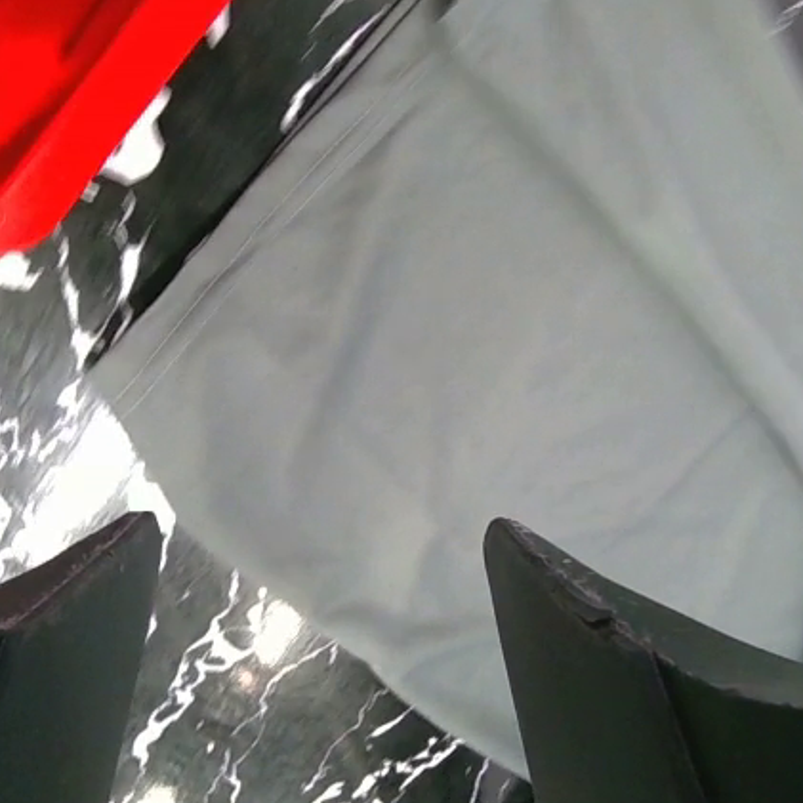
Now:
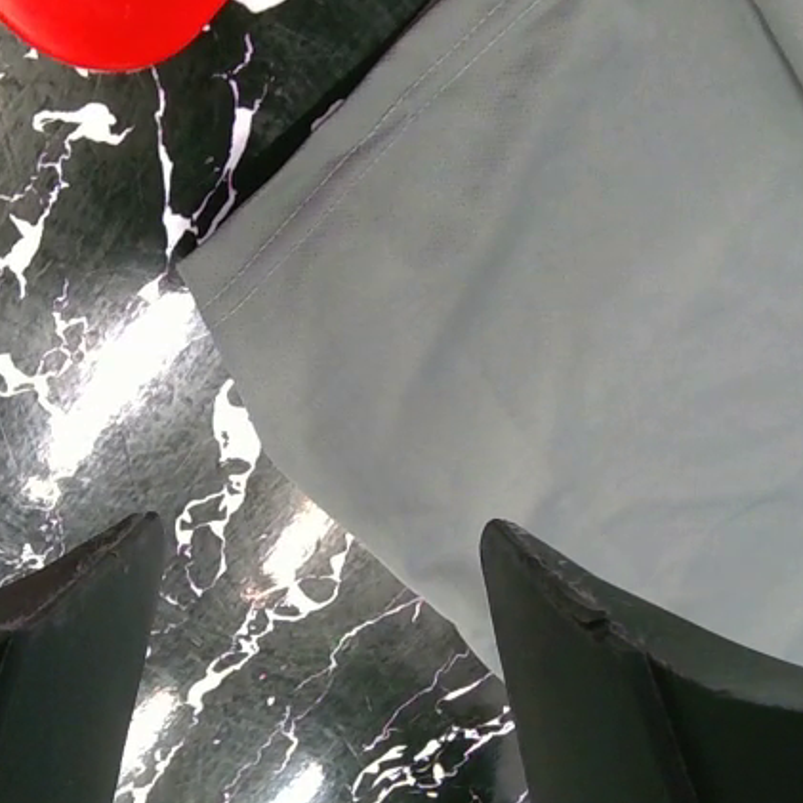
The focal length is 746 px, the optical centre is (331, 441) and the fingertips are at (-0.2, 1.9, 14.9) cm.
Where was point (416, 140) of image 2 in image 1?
[272, 261]
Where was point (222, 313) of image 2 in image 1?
[127, 407]
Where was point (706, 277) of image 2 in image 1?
[541, 347]
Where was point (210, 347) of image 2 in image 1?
[121, 436]
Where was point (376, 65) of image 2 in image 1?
[232, 208]
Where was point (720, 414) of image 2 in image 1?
[577, 459]
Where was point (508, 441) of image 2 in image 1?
[390, 495]
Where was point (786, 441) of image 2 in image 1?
[642, 477]
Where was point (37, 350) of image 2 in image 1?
out of view
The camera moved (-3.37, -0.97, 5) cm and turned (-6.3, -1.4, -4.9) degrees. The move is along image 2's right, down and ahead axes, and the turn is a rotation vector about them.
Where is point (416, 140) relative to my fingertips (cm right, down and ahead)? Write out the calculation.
Same point in image 1: (272, 261)
Lens distortion: small
Corrected for the turn = (272, 261) rotated by (6.3, 1.4, 4.9) degrees = (308, 168)
Parallax in x = 308 - 416 = -108 px
Pixels from centre = 308 - 331 = -23 px
Depth = (focal length * move right - pixels from centre * move ahead) / parallax = (746 * (-3.37) - (-23) * 5) / (-108) = (-2514.02 - (-115)) / (-108) = -2399.02 / (-108) = 22.2 cm
Right of the camera = (x - centre x) * depth / focal length = (416 - 331) * 22.2 / 746 = 2.5 cm
Down from the camera = (y - centre y) * depth / focal length = (140 - 441) * 22.2 / 746 = -9.0 cm
From the fingertips = (right, down, depth) - fingertips = (2.5, -9.0, 22.2) - (-0.2, 1.9, 14.9) = (2.7, -10.9, 7.3) cm
Would the fingertips close on that exact spot? no
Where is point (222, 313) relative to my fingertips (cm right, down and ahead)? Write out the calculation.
Same point in image 1: (127, 407)
Lens distortion: small
Corrected for the turn = (127, 407) rotated by (6.3, 1.4, 4.9) degrees = (151, 308)
Parallax in x = 151 - 222 = -71 px
Pixels from centre = 151 - 331 = -180 px
Depth = (focal length * move right - pixels from centre * move ahead) / parallax = (746 * (-3.37) - (-180) * 5) / (-71) = (-2514.02 - (-900)) / (-71) = -1614.02 / (-71) = 22.7 cm
Right of the camera = (x - centre x) * depth / focal length = (222 - 331) * 22.7 / 746 = -3.3 cm
Down from the camera = (y - centre y) * depth / focal length = (313 - 441) * 22.7 / 746 = -3.9 cm
From the fingertips = (right, down, depth) - fingertips = (-3.3, -3.9, 22.7) - (-0.2, 1.9, 14.9) = (-3.1, -5.8, 7.8) cm
Would the fingertips close on that exact spot? no
